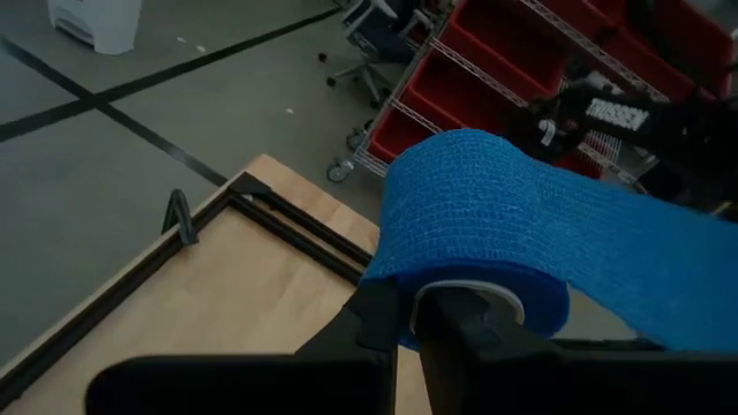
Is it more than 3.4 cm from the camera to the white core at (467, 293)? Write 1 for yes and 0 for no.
1

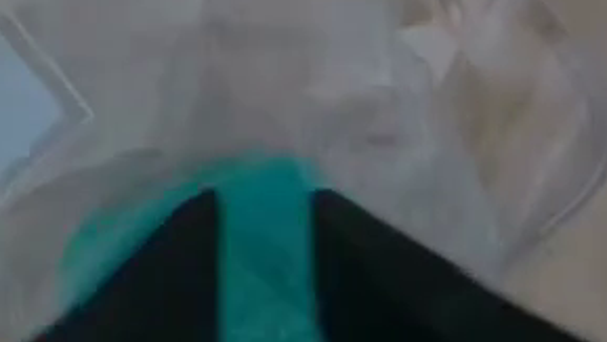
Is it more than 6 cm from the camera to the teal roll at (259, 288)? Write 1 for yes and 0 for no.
1

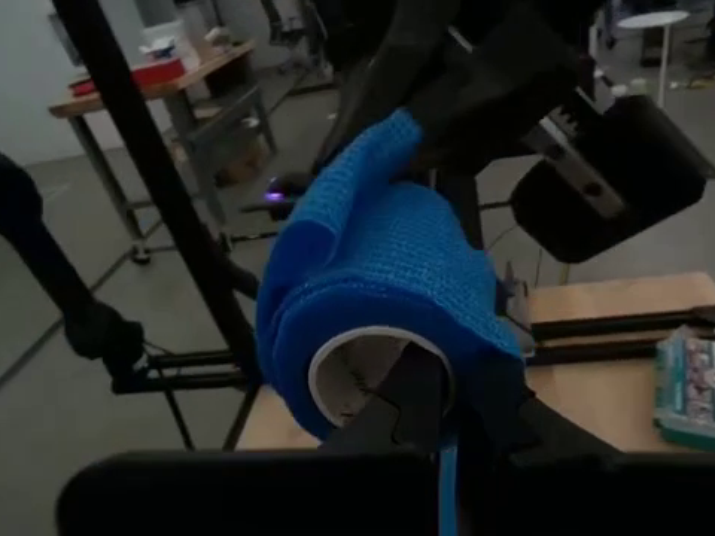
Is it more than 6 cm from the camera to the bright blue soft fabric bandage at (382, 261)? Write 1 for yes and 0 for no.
1

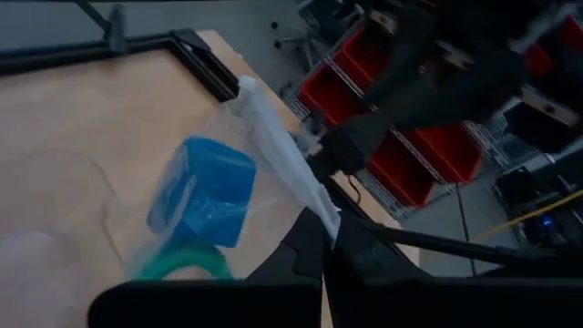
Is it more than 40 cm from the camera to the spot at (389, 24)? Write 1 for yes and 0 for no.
0

